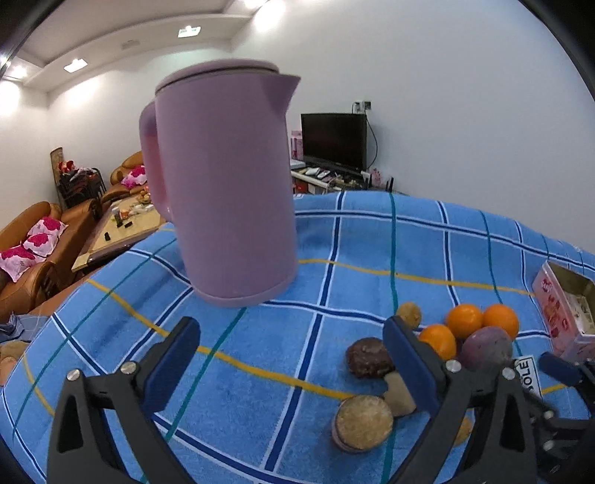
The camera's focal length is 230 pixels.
Question: Tell me if the pink kettle near 223,186 is nearer to the camera than 0.12 m. Reply YES or NO.
Answer: NO

Question: Tell me if the blue checked cloth near 260,372 is nearer to the camera than 0.4 m. Reply YES or NO.
Answer: YES

Question: Tell me if the oranges near 465,320 is nearer to the camera than 0.08 m. Reply YES or NO.
Answer: NO

Question: Tell me if pixel 196,104 is nearer to the camera than 0.2 m. Reply YES or NO.
Answer: YES

Question: Tell me if pixel 136,137 is nearer to the camera than 5 m. Reply YES or NO.
Answer: YES

Question: Tell me if pixel 470,151 is nearer to the camera than 0.4 m. Reply YES or NO.
Answer: NO

